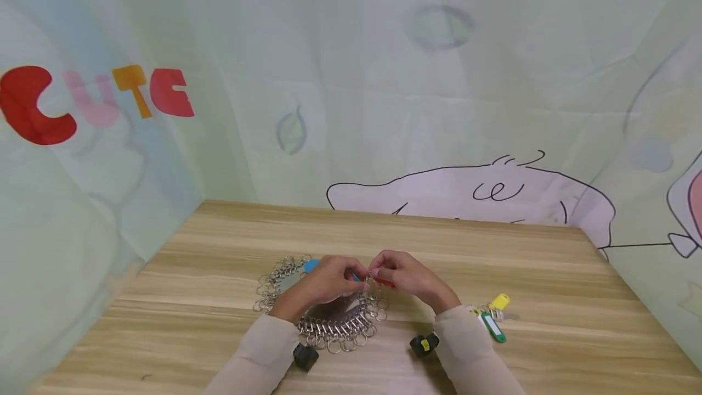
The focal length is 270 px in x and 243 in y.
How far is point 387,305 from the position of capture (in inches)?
19.60

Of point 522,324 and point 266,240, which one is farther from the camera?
point 266,240

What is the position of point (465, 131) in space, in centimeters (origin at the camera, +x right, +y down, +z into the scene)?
(21.1, -15.0, 54.5)

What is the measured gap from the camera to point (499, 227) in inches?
26.87

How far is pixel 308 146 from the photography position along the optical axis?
0.584 m

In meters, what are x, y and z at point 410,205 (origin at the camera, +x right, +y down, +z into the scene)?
(0.126, 0.023, 0.690)

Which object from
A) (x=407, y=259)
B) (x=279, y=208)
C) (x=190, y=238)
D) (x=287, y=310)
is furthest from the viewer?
(x=279, y=208)

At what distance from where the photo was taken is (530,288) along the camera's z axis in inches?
21.65

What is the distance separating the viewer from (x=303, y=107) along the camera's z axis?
0.526 metres

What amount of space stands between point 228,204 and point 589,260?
34.38 inches

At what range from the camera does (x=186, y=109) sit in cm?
53.2

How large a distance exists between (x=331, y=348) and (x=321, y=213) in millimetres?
344

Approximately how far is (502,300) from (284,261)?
0.441m

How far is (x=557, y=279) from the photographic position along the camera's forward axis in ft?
1.881

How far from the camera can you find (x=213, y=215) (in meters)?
0.641

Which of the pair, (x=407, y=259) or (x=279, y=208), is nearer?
(x=407, y=259)

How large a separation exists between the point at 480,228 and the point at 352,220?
32.3 cm

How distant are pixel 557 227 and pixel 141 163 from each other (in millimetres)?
941

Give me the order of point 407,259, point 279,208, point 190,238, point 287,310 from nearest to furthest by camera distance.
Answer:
point 287,310, point 407,259, point 190,238, point 279,208

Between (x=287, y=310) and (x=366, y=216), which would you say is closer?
(x=287, y=310)

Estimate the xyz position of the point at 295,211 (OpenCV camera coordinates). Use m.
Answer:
(-0.167, 0.038, 0.677)

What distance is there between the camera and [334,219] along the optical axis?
2.184ft

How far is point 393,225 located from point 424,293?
0.264 metres
